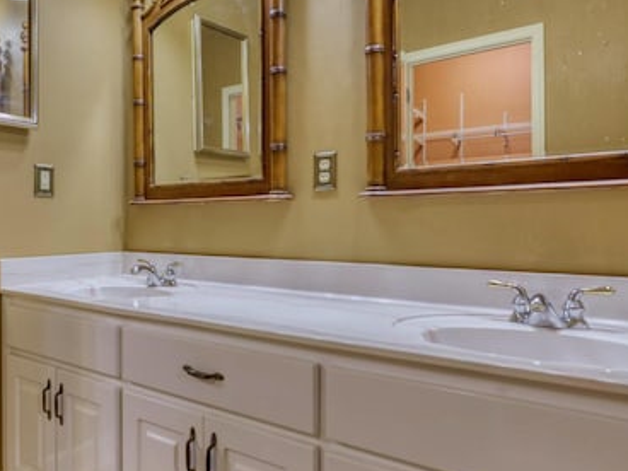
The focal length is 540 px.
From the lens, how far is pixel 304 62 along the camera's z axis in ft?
5.75

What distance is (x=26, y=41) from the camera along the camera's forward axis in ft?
5.87

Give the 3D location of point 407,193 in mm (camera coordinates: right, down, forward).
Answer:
(255, -119, 1575)

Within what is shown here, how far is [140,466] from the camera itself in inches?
54.1

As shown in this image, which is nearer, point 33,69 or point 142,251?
point 33,69

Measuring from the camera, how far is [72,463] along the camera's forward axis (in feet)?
5.04

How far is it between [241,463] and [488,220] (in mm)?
867

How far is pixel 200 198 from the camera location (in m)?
1.97

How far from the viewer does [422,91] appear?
1.57 meters

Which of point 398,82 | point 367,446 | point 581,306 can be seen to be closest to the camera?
point 367,446

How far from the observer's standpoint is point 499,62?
147 centimetres

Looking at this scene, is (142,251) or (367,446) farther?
(142,251)

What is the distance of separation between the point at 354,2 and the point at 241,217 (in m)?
0.78

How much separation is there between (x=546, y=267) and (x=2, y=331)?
171 cm

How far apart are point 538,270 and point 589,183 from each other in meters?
0.23

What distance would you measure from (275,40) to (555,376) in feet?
4.37

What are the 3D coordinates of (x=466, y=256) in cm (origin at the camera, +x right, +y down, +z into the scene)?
(40, 6, 151)

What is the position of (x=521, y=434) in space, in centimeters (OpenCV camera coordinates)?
(32, 31, 91)

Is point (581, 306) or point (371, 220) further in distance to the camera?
point (371, 220)

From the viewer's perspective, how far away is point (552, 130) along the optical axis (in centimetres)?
141

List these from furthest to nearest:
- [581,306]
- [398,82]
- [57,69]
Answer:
[57,69] → [398,82] → [581,306]

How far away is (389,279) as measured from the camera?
1589mm

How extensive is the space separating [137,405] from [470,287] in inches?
36.5
